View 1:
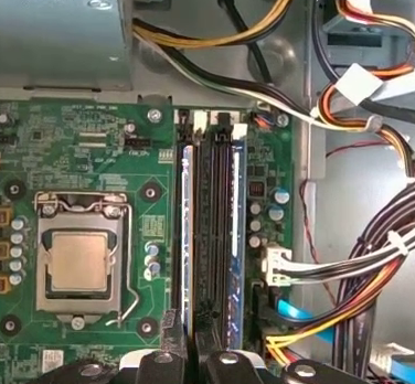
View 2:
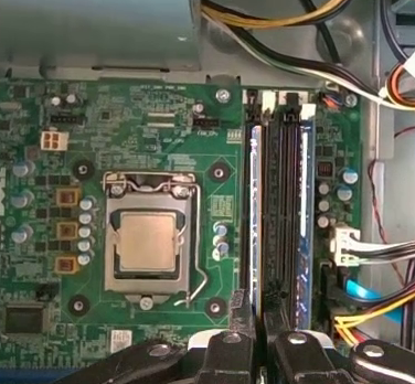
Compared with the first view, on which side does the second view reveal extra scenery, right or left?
left
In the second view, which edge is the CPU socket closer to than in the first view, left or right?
right
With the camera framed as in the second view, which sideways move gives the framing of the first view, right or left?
right
